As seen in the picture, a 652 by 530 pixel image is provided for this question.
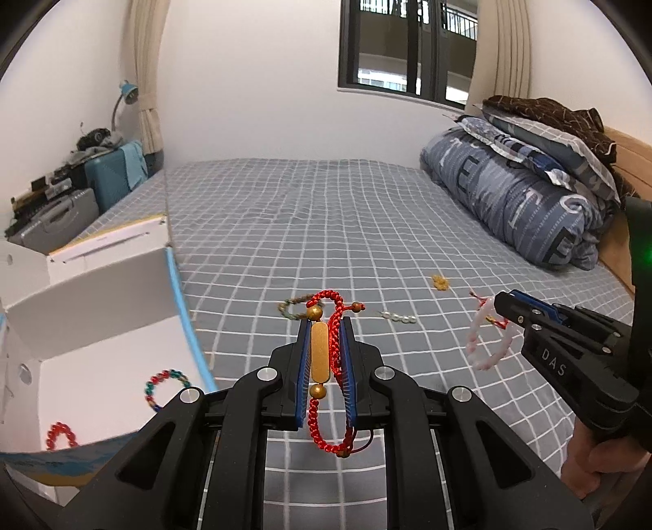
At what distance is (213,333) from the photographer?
32.0 cm

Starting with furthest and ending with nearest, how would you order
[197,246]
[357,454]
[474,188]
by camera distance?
[474,188] → [197,246] → [357,454]

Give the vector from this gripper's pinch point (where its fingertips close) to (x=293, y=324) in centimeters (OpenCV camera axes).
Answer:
(-4.4, 4.6, 21.8)

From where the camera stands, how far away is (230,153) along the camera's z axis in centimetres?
112.5

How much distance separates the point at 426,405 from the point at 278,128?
1.267m

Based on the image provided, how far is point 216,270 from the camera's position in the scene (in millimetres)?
455

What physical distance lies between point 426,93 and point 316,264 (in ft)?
3.982

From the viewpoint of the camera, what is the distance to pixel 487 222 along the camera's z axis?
29.04 inches

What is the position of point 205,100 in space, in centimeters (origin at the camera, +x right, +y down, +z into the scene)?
(-60.4, -84.6, 95.4)

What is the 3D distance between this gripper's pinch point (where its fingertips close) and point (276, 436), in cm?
16.6

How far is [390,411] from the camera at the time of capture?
6.1 cm

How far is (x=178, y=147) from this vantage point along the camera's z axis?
107.8 cm

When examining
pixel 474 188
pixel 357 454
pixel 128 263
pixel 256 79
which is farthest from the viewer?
pixel 256 79

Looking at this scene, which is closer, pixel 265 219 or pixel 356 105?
pixel 265 219

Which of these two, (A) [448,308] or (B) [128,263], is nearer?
(B) [128,263]

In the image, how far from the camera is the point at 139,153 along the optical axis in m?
0.900

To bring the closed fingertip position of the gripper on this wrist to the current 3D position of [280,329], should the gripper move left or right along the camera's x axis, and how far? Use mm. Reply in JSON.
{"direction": "left", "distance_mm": 60}

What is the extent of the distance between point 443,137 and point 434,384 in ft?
3.724

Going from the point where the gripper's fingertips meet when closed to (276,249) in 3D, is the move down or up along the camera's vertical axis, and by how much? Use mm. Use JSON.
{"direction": "up", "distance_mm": 75}

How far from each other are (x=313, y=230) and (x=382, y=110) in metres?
0.835

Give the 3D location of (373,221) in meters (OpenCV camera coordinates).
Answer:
(0.144, -0.135, 0.724)

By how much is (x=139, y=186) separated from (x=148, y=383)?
1.062m

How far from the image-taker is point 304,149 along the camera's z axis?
113.7 cm

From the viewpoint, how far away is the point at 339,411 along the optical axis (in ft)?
0.789

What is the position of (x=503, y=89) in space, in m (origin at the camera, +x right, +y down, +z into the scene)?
(0.933, -0.930, 0.793)

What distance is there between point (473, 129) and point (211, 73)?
4.073 feet
